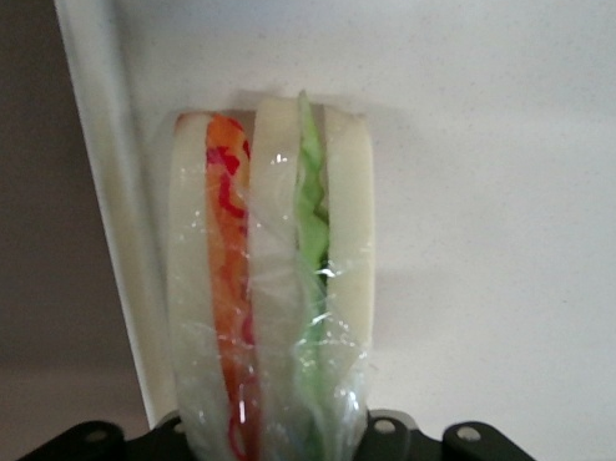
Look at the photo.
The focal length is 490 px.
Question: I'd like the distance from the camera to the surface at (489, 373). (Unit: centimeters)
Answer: 20.4

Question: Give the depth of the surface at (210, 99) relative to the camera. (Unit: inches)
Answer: 5.5

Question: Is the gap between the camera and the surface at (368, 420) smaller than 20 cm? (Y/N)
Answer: Y

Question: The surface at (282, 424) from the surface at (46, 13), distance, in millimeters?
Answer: 120

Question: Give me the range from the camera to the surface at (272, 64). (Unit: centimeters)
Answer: 13.6

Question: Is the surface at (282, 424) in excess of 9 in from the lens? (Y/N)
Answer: N

